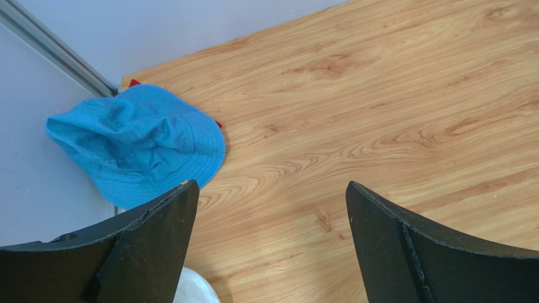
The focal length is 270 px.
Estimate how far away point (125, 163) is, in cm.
44.0
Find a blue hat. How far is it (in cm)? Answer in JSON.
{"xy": [139, 138], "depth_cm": 39.2}
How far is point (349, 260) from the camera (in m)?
0.38
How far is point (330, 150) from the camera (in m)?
0.45
